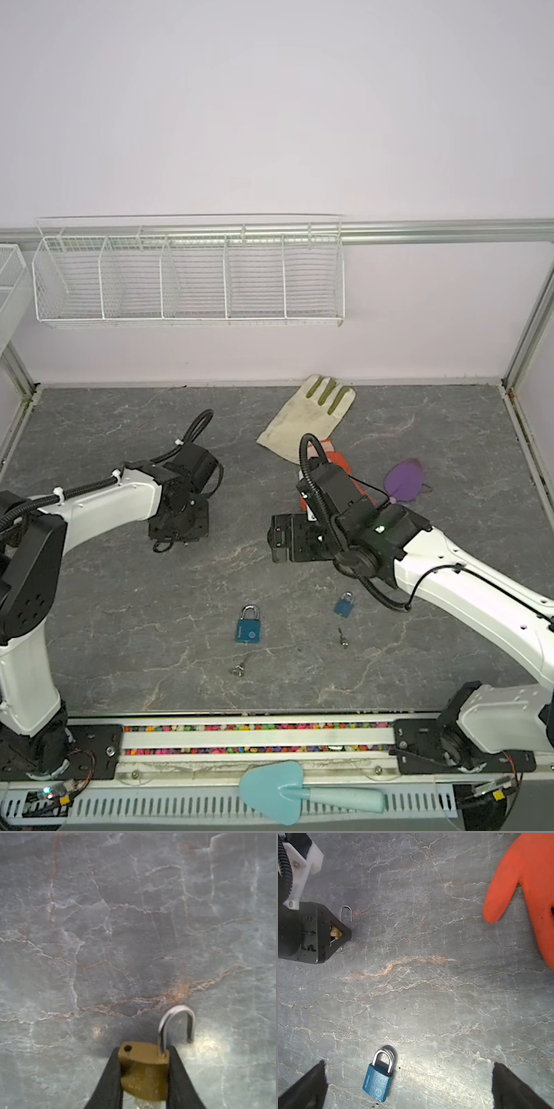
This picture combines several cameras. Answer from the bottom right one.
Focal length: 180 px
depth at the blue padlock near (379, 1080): 24.7 cm
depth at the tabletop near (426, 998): 24.8 cm
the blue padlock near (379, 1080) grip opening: 3.8 cm
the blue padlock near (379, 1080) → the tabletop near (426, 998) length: 12.6 cm
